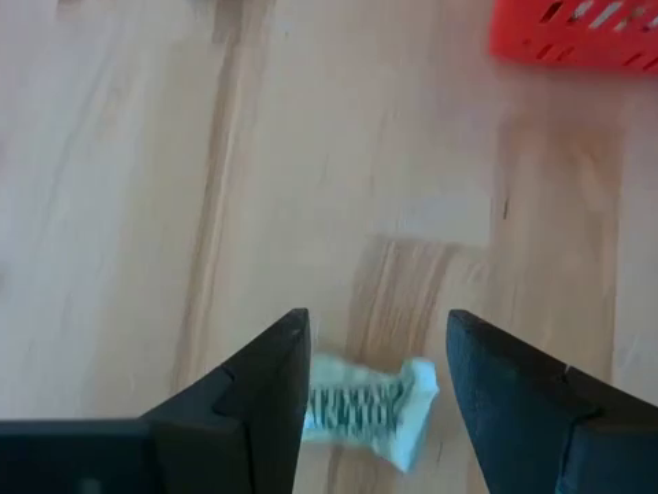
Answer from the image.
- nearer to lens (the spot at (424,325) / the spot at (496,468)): The spot at (496,468).
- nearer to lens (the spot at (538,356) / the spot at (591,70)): The spot at (538,356).
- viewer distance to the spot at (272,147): 16 cm.
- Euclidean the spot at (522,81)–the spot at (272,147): 9 cm.
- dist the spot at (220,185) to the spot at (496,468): 12 cm.
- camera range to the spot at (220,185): 16 cm.
